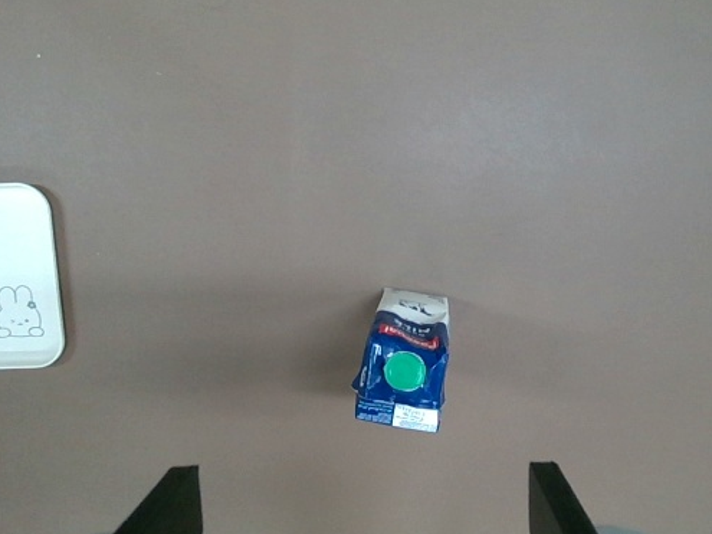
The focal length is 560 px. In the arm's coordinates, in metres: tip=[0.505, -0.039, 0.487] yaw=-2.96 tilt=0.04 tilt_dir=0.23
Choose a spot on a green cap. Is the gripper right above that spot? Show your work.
Green cap: pixel (406, 372)
Spot straight below the gripper: (406, 271)
Offset right in the image: about 0.005 m
Offset up in the image: about -0.058 m
Image right, in the arm's axes = (cos(yaw), sin(yaw)) = (cos(-2.96), sin(-2.96)) = (-0.984, -0.181)
Image up, in the arm's axes = (-sin(yaw), cos(yaw)) = (0.181, -0.984)
Move = offset right * image right + offset up * image up = 0.005 * (-0.984, -0.181) + (-0.058) * (0.181, -0.984) = (-0.015, 0.056) m
New position = tip + move = (0.505, -0.039) + (-0.015, 0.056) = (0.490, 0.017) m
Distance to move = sqrt((-0.015)^2 + 0.056^2) = 0.058 m
Lined up (within 0.02 m)? 0.058 >= 0.02, so no
